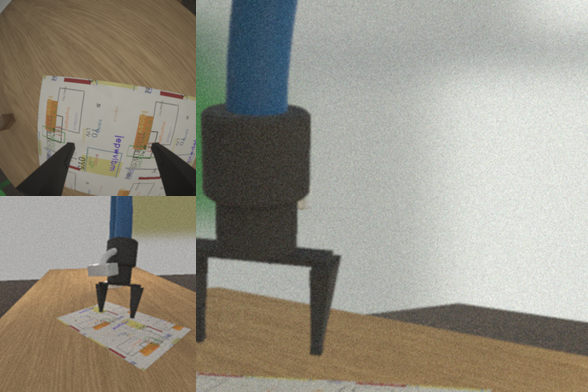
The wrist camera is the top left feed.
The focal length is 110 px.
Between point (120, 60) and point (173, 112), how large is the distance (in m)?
0.11

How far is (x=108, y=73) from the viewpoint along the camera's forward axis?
0.14 m

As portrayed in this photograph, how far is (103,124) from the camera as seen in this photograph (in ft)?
0.47

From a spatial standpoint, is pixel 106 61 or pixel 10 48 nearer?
pixel 106 61

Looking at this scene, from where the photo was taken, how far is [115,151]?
0.14m

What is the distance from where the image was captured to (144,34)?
0.446 ft

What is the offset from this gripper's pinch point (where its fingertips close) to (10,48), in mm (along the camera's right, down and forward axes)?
(-243, -178, 85)

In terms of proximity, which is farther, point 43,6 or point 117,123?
point 43,6

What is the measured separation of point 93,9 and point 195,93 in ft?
0.77

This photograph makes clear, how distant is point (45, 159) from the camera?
6.24 inches

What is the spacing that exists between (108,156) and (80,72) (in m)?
0.13

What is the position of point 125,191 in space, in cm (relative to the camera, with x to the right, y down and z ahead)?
(4.8, 16.9, 13.3)

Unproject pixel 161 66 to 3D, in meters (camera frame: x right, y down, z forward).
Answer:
(0.094, -0.046, 0.131)

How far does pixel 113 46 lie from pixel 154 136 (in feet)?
0.48

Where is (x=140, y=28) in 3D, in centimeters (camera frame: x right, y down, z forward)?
(6.8, -11.5, 13.7)

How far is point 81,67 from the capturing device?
15.0cm

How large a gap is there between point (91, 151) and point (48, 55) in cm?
17.4

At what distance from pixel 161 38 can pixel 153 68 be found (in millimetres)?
60

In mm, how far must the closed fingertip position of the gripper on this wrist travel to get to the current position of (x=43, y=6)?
343

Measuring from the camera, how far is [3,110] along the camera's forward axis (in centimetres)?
18.2

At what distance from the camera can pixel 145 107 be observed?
0.13m

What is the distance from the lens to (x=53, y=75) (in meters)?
0.16
